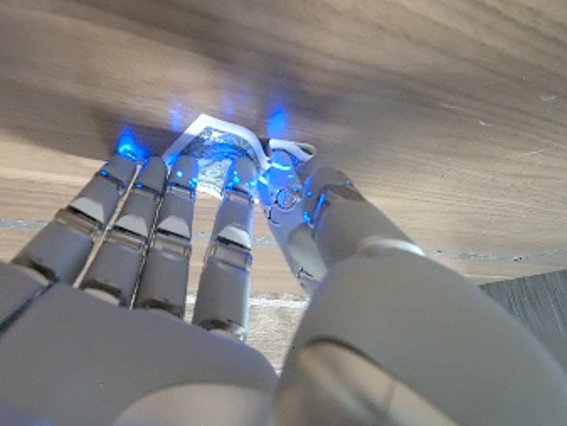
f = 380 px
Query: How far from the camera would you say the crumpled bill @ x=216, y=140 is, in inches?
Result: 6.4 in.
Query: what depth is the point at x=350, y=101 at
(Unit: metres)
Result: 0.172 m.
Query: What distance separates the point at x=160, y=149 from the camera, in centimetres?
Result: 16.3 cm.
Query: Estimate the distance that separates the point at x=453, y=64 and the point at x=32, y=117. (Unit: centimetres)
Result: 16.6 cm.
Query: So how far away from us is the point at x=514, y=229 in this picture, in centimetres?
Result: 42.6 cm.
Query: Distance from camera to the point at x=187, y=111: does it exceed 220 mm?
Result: No.
